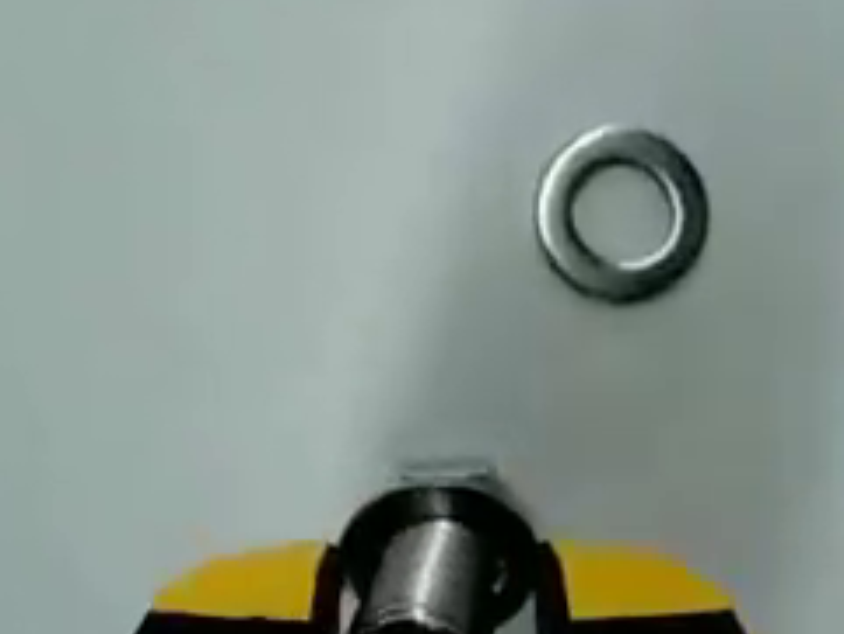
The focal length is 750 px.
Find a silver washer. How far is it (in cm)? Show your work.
Position in the image: (607, 148)
Endpoints: (559, 151), (683, 275)
Apparent size = sqrt((683 - 559)**2 + (275 - 151)**2) = 175 px
True size ~ 3.8 cm
Depth = focal length * true size / apparent size = 750 * 3.8 / 175 = 16.3 cm
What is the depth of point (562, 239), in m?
0.157
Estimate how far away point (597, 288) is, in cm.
15.5
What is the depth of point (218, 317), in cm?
16.4
